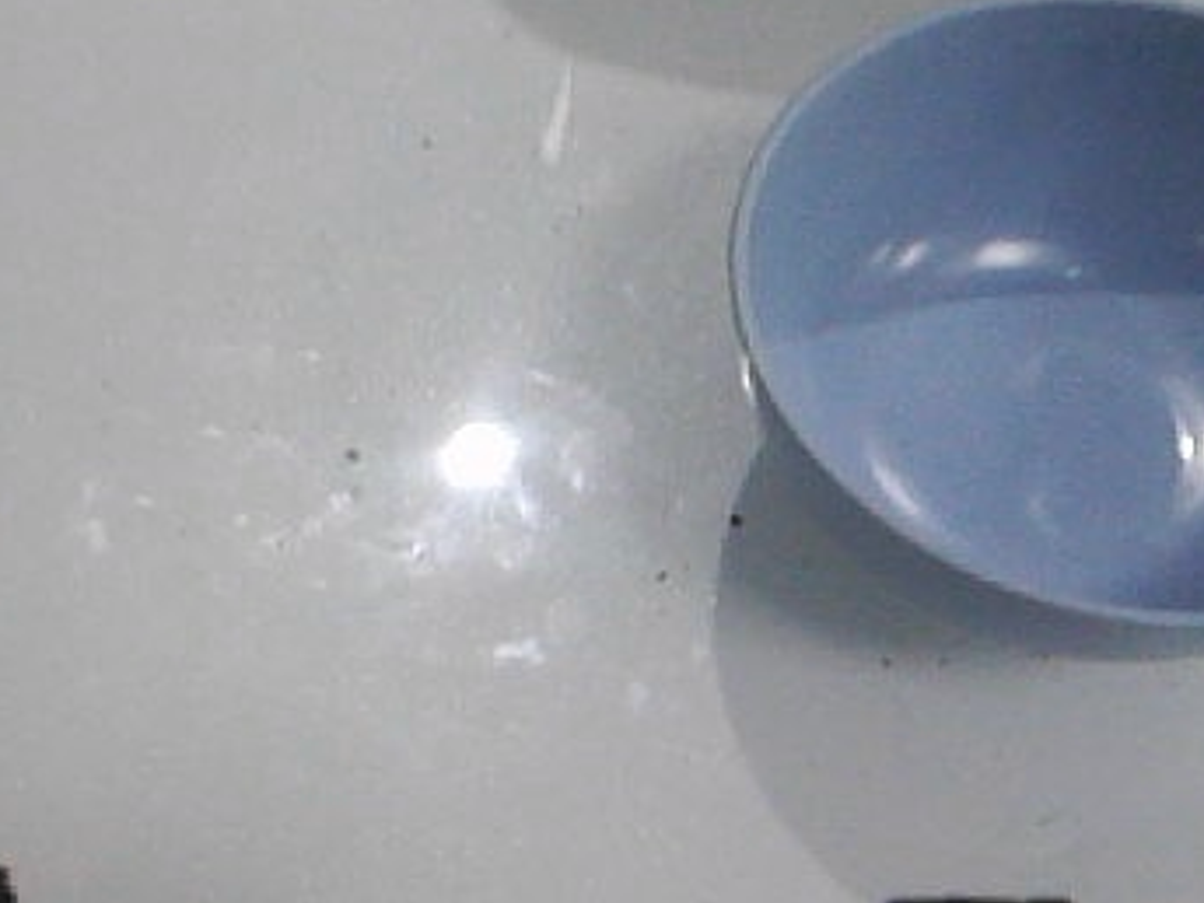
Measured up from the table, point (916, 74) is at 4.8 cm.
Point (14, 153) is 0.0 cm above the table.
